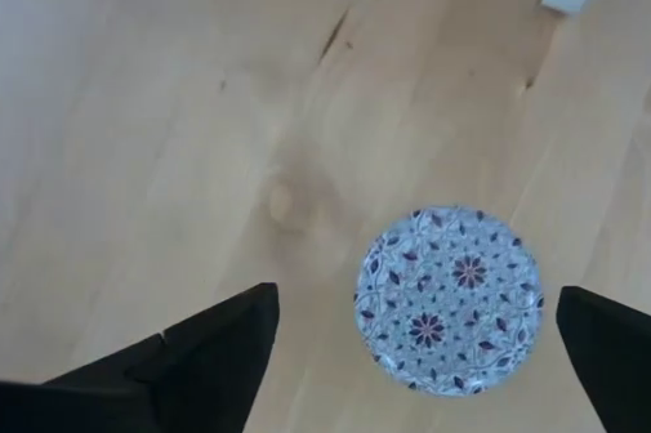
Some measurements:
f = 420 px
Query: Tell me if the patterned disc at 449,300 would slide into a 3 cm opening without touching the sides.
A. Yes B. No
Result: B. No
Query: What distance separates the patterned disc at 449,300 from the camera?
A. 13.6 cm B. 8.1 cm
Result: A. 13.6 cm
